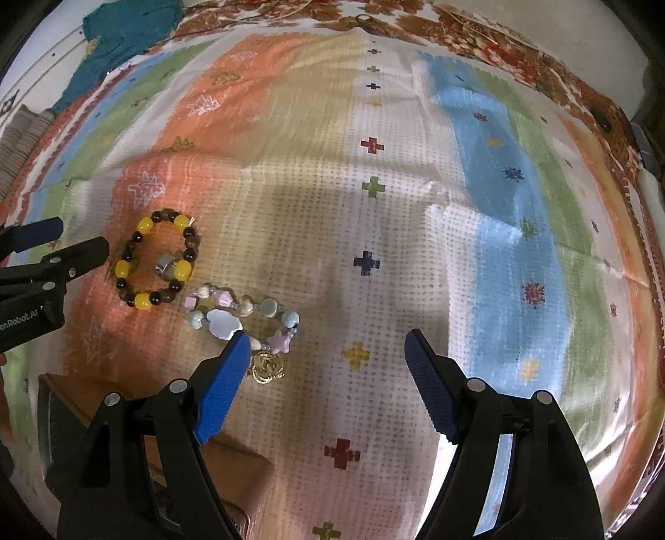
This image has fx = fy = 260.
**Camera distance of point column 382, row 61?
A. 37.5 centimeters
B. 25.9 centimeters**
B. 25.9 centimeters

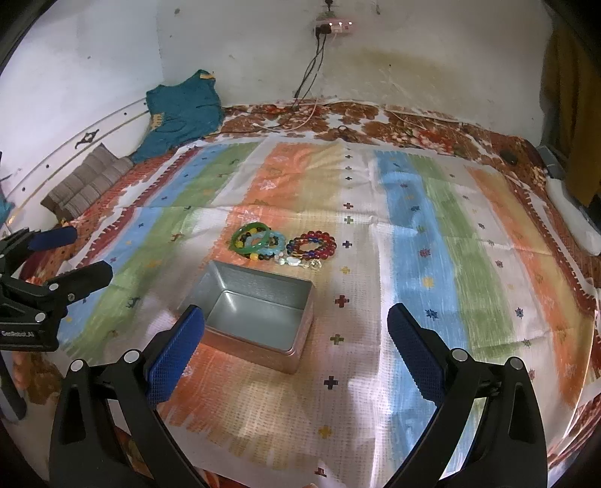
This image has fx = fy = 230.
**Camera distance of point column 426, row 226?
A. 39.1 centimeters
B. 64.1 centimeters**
A. 39.1 centimeters

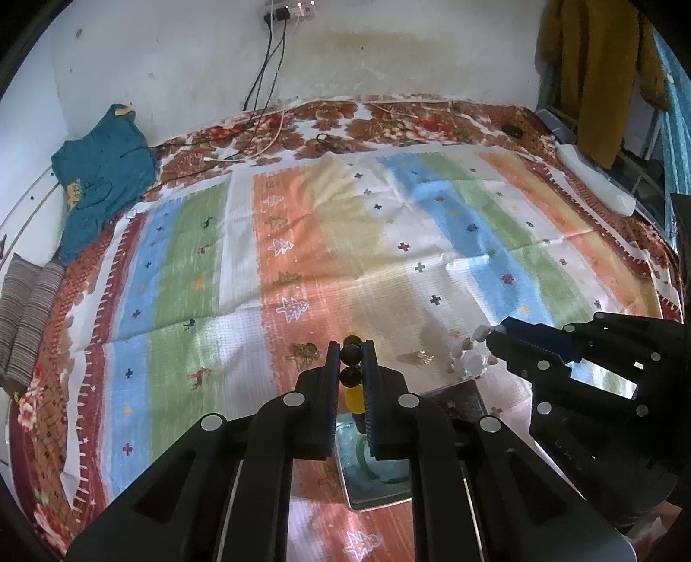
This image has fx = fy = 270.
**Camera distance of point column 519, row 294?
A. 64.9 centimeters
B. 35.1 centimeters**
B. 35.1 centimeters

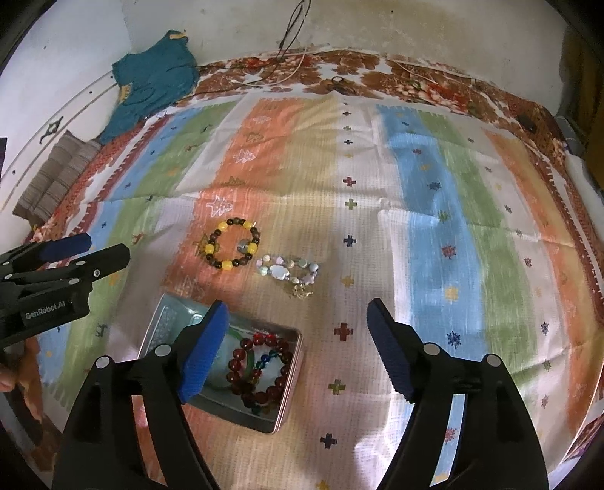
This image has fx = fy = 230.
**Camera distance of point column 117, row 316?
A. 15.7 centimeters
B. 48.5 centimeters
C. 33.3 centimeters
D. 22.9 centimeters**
D. 22.9 centimeters

